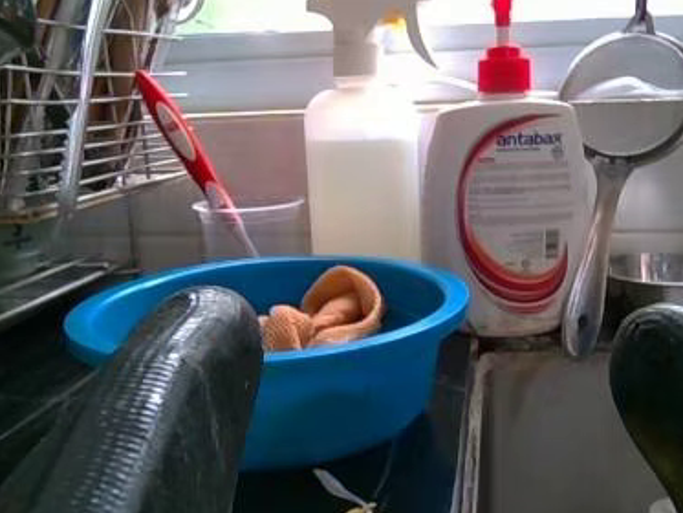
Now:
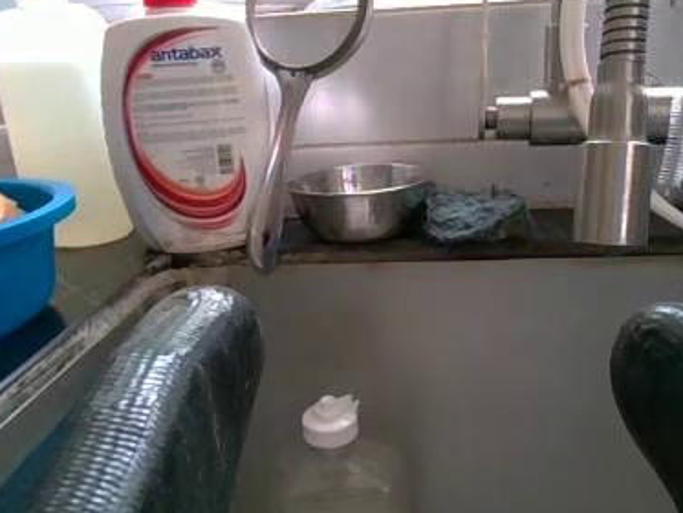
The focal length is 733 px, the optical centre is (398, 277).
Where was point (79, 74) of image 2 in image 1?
[400, 153]
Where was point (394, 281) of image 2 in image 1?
out of view
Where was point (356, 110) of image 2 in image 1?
[648, 198]
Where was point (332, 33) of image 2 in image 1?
[646, 123]
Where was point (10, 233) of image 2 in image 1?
[453, 319]
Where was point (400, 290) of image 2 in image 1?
out of view
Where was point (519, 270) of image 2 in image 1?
out of view
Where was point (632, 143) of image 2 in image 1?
out of view
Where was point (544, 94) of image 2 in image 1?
out of view
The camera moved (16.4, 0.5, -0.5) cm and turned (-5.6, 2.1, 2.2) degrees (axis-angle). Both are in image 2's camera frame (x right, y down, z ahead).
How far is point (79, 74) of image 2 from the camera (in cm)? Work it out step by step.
In image 1: (400, 153)
Lens distortion: small
Corrected for the turn = (400, 153) rotated by (5.6, -2.1, -2.2) degrees = (367, 78)
Disparity in x = 367 - 79 = 288 px
Pixels from centre = 367 - 398 = -31 px
Depth = (focal length * move right - pixels from centre * move ahead) / disparity = (733 * 16.4 - (-31) * (-0.5)) / 288 = (12021.2 - 15.5) / 288 = 12005.7 / 288 = 41.7 cm
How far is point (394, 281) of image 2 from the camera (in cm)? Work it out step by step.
In image 1: out of view, so can't triangulate
Depth by eye: about 41.8 cm
